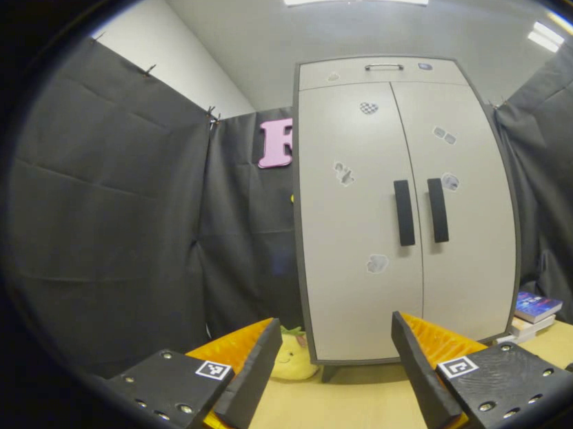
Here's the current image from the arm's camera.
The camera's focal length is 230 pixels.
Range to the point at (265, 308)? 1127 mm
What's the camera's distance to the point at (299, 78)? 593 mm
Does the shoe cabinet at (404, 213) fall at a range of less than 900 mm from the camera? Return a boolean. true
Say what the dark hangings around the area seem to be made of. They seem to be made of fabric.
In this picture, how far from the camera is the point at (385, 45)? 1521 mm
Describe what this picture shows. A gripper with two jaws and orange pads faces a pale two-door cabinet with stickers on it, with dark fabric hung around it, a pink letter on the fabric, a yellow object near its base and a few books to the right.
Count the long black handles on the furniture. There are two long black handles.
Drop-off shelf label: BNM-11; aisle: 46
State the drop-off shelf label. BNM-11
